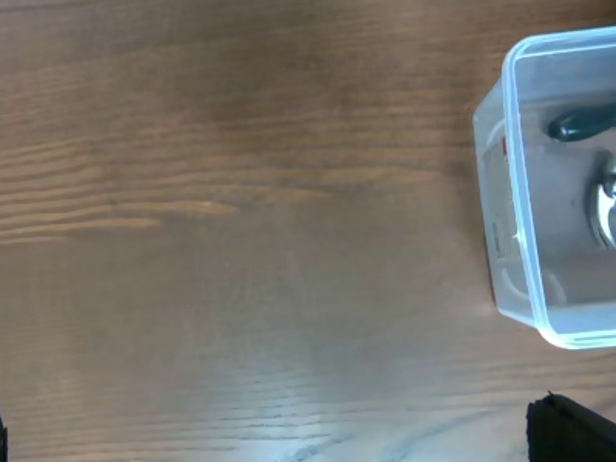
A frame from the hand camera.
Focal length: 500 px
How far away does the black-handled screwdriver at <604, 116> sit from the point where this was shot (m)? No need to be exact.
Seen from the camera, the black-handled screwdriver at <604, 116> lies at a depth of 0.38 metres.
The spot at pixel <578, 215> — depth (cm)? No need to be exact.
Seen from the camera, the spot at pixel <578, 215> lies at a depth of 39 centimetres.
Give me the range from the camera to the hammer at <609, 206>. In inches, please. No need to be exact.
The depth of the hammer at <609, 206> is 15 inches.
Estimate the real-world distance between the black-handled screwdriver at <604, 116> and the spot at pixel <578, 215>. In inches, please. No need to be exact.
The estimated distance from the spot at pixel <578, 215> to the black-handled screwdriver at <604, 116> is 3 inches.
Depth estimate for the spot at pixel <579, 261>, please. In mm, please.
The range from the camera to the spot at pixel <579, 261> is 392 millimetres.
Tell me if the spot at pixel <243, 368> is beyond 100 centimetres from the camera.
no
